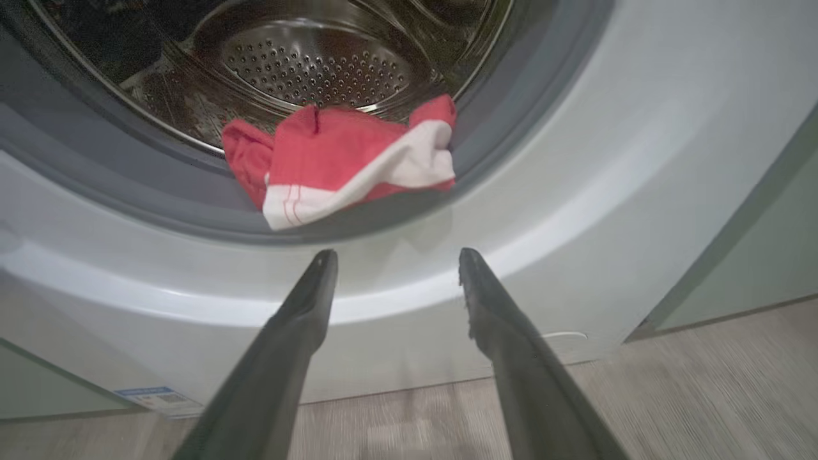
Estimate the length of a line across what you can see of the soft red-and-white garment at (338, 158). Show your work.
Physical size ≈ 13.7 cm
Edge pixels: (236, 179), (451, 136)
Size in the image = √((451 - 236)² + (179 - 136)²) = 219 px
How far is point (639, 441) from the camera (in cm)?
37.5
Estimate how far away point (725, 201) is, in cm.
20.7
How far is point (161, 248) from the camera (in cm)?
20.6
